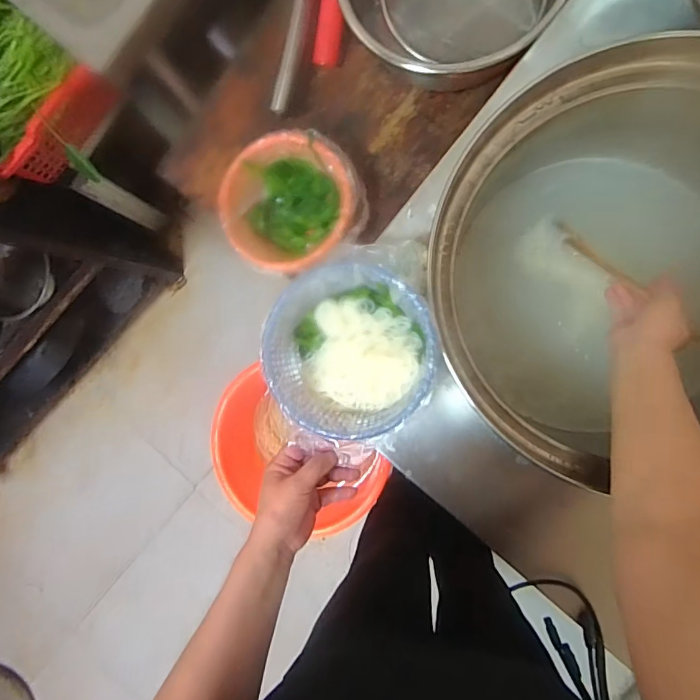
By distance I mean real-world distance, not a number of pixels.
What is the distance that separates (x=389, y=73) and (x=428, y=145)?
0.117 meters

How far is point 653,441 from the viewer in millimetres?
433

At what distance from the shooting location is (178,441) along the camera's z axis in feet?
4.870

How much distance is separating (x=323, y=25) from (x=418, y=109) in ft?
0.564

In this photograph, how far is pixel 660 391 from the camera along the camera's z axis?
1.537 feet

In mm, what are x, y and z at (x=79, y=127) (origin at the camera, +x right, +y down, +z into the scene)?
(-519, -427, 947)

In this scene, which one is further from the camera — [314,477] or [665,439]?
[314,477]

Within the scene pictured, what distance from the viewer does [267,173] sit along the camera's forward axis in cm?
70.9

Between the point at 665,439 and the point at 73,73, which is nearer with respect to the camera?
the point at 665,439

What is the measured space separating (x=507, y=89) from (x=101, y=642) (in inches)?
79.54

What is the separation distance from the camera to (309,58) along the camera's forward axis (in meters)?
0.703

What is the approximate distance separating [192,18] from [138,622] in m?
1.765

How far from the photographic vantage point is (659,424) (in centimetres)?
44.2

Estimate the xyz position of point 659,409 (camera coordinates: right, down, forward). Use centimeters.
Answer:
(28.5, 5.5, 45.3)

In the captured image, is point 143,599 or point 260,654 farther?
point 143,599

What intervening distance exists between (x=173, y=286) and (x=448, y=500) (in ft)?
3.877

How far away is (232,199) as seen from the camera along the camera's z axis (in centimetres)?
67.1

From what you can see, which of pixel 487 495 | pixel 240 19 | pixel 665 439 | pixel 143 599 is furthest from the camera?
pixel 143 599

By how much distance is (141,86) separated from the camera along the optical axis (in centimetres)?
97.9

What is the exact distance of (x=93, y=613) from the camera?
5.540ft

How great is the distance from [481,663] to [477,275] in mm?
592

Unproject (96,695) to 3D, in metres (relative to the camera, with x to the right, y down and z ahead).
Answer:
(-0.886, 1.207, 1.718)

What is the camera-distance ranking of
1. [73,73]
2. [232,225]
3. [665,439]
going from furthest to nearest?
1. [73,73]
2. [232,225]
3. [665,439]
